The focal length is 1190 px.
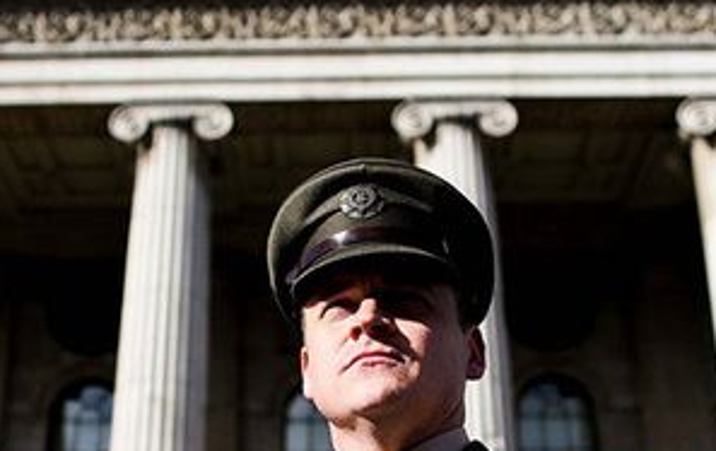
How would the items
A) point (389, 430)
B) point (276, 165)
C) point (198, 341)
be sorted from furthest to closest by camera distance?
point (276, 165) → point (198, 341) → point (389, 430)

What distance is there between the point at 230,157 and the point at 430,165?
390 centimetres

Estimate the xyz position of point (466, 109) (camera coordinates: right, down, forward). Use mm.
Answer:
(1485, -1582, 16587)

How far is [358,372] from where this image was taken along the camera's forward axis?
2353 millimetres

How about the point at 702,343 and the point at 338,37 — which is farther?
the point at 702,343

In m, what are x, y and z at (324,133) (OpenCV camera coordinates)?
(-0.52, -1.37, 18.02)

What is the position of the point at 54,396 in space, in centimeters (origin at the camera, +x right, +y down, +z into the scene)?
(-533, 300, 2049)

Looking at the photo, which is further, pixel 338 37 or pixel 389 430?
pixel 338 37

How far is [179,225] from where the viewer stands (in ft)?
51.3

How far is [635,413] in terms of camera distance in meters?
20.4

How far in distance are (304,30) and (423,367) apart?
1529 cm

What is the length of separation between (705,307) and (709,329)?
385mm

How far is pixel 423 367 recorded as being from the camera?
2.36 metres

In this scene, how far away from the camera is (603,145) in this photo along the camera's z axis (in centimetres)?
1923

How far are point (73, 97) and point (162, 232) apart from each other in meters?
2.68

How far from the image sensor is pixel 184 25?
17315mm

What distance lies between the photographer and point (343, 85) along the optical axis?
16883mm

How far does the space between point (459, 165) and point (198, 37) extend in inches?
168

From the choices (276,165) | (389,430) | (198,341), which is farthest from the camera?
(276,165)

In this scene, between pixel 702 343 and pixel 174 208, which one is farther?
pixel 702 343

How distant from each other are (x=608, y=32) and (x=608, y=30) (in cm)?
5

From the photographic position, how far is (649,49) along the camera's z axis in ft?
56.3

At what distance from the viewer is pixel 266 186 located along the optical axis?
20011 millimetres
